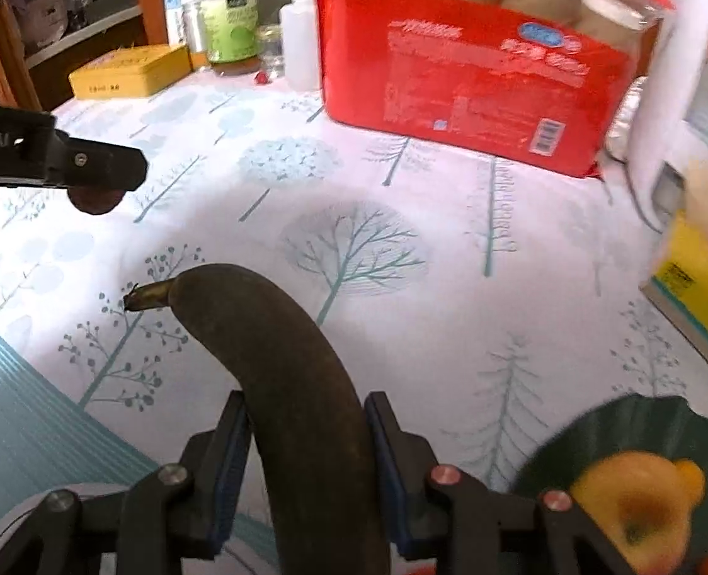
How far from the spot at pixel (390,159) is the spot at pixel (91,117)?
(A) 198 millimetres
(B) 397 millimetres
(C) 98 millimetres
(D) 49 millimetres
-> B
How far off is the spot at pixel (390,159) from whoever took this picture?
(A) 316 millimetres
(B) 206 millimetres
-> A
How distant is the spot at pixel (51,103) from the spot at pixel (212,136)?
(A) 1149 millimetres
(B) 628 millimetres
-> A
